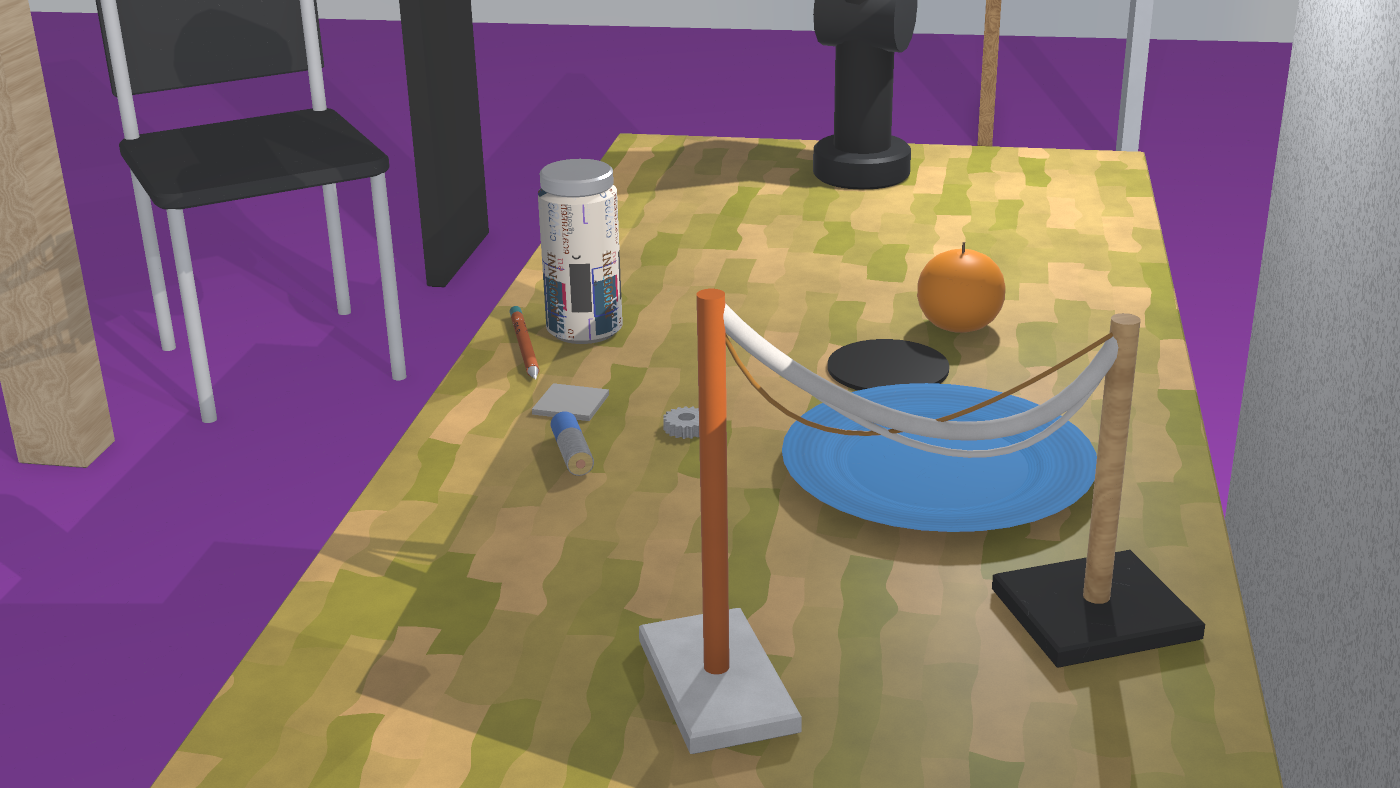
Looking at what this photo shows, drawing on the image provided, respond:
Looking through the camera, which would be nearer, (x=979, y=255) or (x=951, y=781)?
(x=951, y=781)

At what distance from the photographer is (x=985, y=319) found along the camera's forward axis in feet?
4.750

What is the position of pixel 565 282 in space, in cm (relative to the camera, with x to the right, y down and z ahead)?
(-11.7, -9.7, 143.8)

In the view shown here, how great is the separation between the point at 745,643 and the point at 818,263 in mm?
678

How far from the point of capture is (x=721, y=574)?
3.164 feet

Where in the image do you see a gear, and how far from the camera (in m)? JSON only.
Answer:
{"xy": [682, 422], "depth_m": 1.305}

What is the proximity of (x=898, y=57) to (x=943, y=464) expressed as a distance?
441.9cm

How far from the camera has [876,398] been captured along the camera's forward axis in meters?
1.332

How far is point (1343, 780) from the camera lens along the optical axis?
1.412 metres

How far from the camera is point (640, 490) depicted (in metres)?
1.229

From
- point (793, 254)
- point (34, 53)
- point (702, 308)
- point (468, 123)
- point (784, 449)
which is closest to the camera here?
point (702, 308)

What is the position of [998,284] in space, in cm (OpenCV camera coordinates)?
(26.2, -9.6, 144.4)

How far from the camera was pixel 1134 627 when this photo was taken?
3.384 ft

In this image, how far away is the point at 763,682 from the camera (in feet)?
3.237

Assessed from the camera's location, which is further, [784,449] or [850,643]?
[784,449]

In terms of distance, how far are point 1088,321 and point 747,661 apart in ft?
2.060

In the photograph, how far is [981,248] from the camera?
5.448 feet

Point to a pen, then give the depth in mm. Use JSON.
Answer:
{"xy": [524, 342], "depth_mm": 1447}

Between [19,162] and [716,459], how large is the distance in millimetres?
2183
